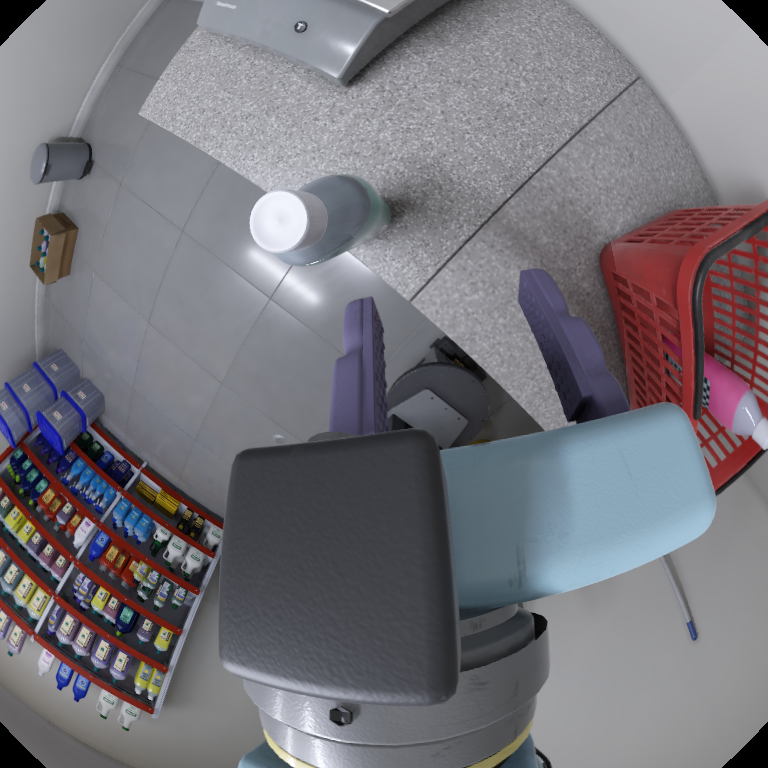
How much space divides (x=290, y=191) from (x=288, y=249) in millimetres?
29

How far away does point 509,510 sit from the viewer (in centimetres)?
4.8

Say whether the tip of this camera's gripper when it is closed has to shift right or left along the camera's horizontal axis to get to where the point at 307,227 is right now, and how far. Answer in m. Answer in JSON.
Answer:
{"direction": "left", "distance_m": 0.034}

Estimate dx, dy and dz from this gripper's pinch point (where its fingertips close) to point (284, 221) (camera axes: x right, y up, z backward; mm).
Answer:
(-45, 49, -11)

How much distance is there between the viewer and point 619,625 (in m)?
0.767

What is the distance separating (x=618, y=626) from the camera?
767 millimetres

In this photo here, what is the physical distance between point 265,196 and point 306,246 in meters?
0.037

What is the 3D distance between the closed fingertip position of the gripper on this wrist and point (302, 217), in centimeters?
6.2

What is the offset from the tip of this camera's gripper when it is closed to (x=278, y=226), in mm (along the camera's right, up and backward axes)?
(-49, 47, -12)

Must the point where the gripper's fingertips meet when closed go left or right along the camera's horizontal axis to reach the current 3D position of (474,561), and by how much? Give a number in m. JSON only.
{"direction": "right", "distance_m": 0.017}

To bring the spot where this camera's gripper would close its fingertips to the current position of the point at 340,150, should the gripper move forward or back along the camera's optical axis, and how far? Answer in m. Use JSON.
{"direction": "forward", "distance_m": 0.200}

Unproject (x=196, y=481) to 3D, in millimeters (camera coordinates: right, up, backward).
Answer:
(-1490, -775, -2052)

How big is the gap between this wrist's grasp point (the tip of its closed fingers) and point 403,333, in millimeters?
1255

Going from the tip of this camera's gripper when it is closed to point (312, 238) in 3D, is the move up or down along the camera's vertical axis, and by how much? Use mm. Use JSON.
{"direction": "up", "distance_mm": 46}

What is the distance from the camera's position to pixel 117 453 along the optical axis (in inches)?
74.29

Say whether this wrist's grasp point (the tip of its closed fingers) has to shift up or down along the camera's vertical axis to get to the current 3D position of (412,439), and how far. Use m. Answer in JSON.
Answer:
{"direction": "down", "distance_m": 0.035}

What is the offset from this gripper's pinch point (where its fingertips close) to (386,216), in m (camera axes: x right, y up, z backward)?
(0.004, 0.137, -0.157)

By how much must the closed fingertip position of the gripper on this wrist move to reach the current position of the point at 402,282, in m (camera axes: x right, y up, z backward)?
(0.027, 0.110, -0.287)

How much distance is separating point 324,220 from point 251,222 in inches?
1.56

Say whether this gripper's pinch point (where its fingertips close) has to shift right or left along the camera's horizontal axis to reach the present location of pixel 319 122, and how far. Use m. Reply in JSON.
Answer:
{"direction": "left", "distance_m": 0.083}
